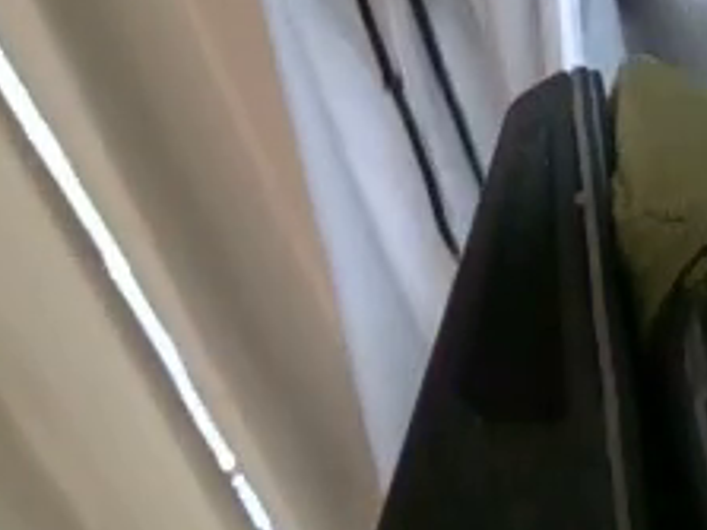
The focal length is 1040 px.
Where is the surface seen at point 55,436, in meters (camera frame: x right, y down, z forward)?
(-0.206, 0.118, 0.783)

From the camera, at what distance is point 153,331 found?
0.740m

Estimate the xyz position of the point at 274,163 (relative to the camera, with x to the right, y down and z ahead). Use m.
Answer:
(-0.054, -0.071, 0.726)

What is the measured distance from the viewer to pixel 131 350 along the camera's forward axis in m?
0.740

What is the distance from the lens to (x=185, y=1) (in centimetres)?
62.1

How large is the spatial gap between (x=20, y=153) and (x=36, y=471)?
0.272 m

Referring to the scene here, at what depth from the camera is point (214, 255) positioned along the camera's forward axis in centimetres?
73.3

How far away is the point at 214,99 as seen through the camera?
67.1 cm

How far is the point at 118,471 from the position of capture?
0.816 meters

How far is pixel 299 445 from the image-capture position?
33.70 inches

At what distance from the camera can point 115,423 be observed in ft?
2.567

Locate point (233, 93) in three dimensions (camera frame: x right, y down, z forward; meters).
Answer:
(-0.077, -0.112, 0.681)

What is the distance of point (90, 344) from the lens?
735mm
